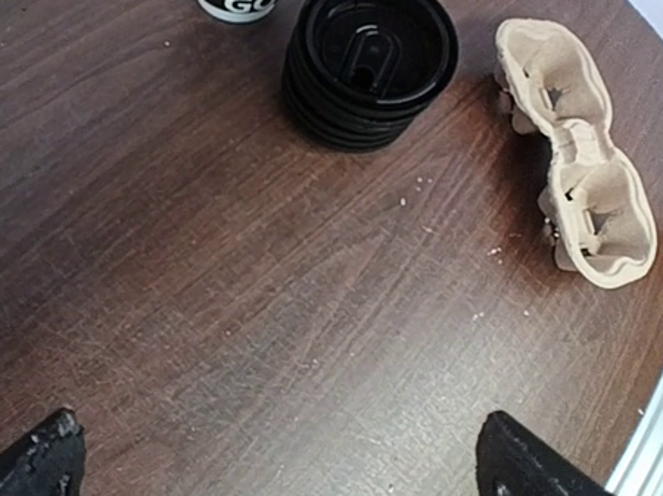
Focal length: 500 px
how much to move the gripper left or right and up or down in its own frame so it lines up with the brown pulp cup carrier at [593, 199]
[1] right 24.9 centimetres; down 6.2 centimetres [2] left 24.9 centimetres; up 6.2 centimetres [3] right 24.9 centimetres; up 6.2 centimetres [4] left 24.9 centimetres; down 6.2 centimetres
1

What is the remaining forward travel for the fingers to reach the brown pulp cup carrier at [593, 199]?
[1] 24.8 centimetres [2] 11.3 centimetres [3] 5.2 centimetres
1

